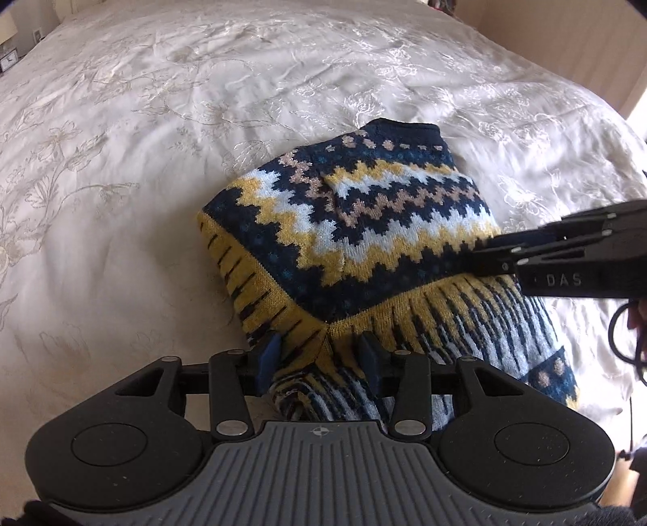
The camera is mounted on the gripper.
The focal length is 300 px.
Looking through the camera, pixel <276, 248> is about 16 centimeters away.
A straight line from pixel <410, 345> to pixel <276, 248> would be 9 centimeters long.
Along the camera's viewing axis, pixel <242, 23> is 46 centimeters out.
Of pixel <133, 195> and pixel <430, 261>, nearest the camera position is pixel <430, 261>.
From the lens, pixel <410, 345> is about 15 centimeters away.
